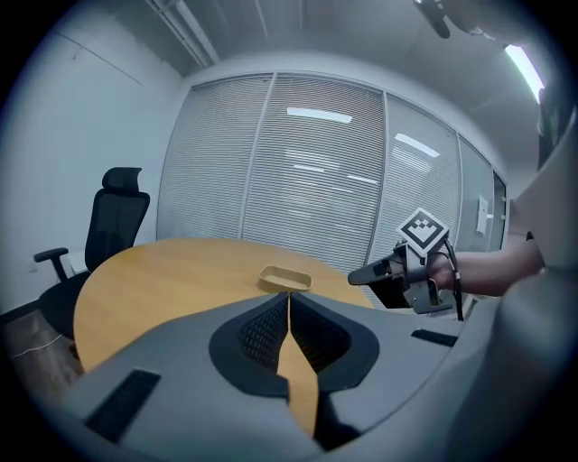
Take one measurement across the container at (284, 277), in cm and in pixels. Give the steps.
True span ≈ 20.7 cm
Opposite edges: (261, 272), (311, 286)
Apparent span = √((311 - 261)² + (286 - 272)²) = 52 px
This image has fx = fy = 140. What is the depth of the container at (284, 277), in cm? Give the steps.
Distance = focal length × true span / apparent span = 140 × 20.7 / 52 = 55.7 cm
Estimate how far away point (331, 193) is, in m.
1.127
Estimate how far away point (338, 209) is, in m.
1.136
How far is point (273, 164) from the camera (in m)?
1.140
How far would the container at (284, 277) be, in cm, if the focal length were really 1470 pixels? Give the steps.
Distance = focal length × true span / apparent span = 1470 × 20.7 / 52 = 585.2 cm
